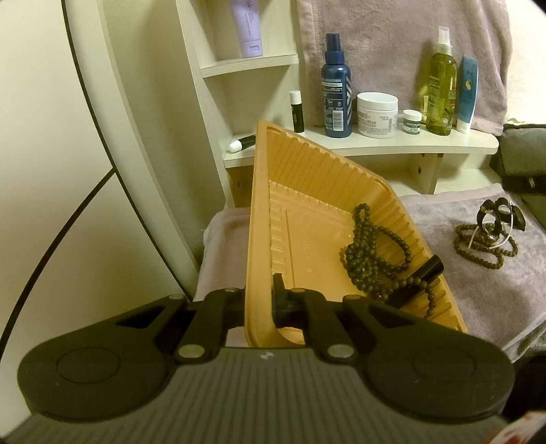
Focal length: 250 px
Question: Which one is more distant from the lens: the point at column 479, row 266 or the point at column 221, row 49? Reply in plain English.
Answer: Between the point at column 479, row 266 and the point at column 221, row 49, the greater distance from the camera belongs to the point at column 221, row 49.

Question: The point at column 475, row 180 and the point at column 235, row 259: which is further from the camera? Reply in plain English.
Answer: Of the point at column 475, row 180 and the point at column 235, row 259, the more distant from the viewpoint is the point at column 475, row 180.

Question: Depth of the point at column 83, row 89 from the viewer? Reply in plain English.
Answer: Along the camera's viewing axis, the point at column 83, row 89 is 29.3 cm out.

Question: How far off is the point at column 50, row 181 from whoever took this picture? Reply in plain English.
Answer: The point at column 50, row 181 is at a depth of 24.8 cm.

